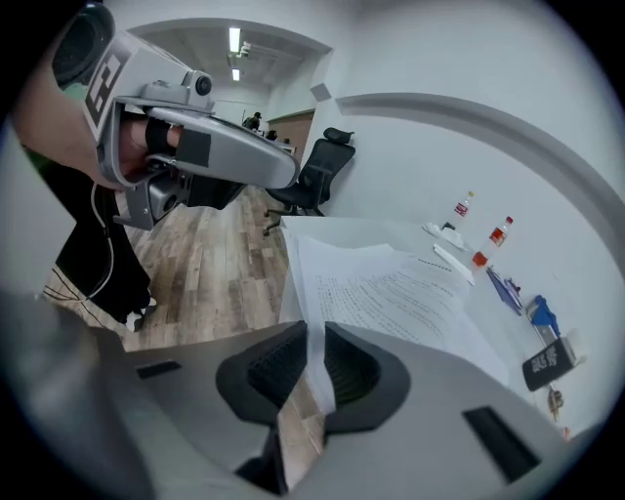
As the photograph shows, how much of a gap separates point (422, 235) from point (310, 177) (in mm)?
1445

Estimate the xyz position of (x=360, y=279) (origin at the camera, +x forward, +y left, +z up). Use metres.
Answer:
(0.201, -0.067, -0.039)

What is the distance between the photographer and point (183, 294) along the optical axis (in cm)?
79.2

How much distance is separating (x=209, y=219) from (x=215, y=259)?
658mm

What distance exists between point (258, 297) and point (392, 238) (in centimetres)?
91.8

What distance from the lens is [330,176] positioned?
4.513 feet

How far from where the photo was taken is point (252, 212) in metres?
1.774

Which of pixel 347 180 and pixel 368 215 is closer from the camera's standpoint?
pixel 368 215

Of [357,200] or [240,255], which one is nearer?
[240,255]

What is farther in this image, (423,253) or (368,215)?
(368,215)

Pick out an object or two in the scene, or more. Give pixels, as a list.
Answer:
- book [391,294]

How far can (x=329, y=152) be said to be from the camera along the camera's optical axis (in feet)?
4.679

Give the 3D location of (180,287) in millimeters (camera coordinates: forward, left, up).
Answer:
(815, 919, -248)

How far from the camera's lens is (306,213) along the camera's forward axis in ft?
5.899

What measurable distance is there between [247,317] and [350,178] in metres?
1.586

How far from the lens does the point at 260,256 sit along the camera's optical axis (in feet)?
4.145

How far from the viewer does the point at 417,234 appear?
1.402 ft

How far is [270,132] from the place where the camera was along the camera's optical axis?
3.057 m
